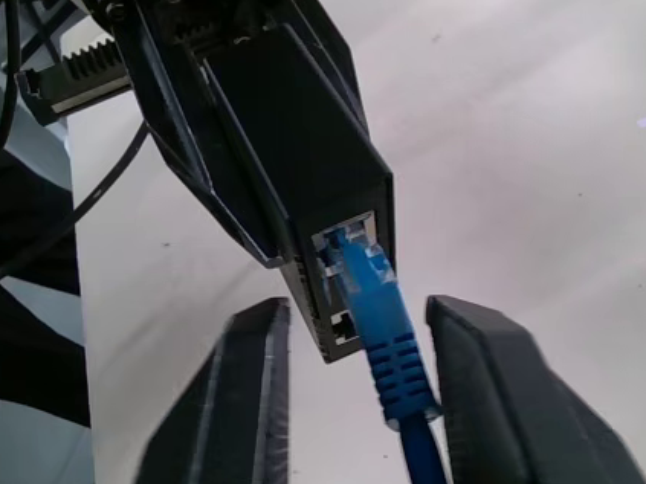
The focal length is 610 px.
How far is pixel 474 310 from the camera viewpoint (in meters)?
0.089

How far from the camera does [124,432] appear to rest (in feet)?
0.878

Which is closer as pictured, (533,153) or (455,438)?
(455,438)

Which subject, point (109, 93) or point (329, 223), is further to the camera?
point (109, 93)

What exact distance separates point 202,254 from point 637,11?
0.221m

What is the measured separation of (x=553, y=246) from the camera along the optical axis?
21.5 cm

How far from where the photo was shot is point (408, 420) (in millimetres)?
84

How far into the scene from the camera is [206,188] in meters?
0.106

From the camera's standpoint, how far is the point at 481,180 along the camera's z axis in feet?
0.807

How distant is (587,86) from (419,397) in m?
0.205

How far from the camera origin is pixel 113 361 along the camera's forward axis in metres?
0.297

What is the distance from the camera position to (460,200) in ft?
0.802

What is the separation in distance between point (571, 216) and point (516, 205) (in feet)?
0.068

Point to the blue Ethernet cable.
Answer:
(377, 318)

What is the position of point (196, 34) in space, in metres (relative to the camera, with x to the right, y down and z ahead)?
(-0.026, -0.043, 0.127)

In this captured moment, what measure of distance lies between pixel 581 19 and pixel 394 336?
230 millimetres

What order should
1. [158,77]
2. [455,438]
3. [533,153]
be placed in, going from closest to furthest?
[455,438] < [158,77] < [533,153]

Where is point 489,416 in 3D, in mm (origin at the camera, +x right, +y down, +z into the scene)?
(19, 20, 68)
